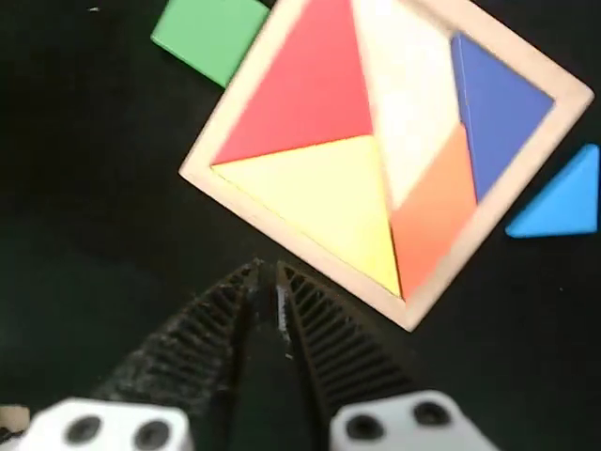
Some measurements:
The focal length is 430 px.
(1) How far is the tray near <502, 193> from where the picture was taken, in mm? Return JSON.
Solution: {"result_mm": 179}
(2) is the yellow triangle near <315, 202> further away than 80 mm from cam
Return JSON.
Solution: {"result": true}
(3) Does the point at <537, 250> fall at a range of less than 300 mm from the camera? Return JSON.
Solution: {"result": true}
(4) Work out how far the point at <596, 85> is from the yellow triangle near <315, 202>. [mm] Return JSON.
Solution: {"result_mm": 124}
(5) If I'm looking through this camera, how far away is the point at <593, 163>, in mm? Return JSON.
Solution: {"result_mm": 172}
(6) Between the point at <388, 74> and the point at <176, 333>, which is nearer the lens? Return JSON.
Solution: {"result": "point at <176, 333>"}
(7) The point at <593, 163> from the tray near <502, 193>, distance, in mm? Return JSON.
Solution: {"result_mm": 36}
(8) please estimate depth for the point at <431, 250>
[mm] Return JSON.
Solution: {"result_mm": 187}
